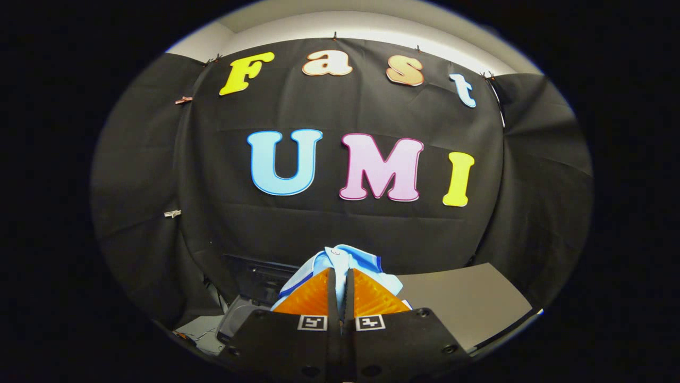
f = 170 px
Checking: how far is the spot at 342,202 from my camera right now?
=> 746 mm.
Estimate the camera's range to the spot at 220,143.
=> 637 mm.
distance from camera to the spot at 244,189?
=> 698 mm.
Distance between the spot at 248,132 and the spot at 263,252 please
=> 667 mm.
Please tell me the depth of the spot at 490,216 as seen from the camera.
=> 765 mm.
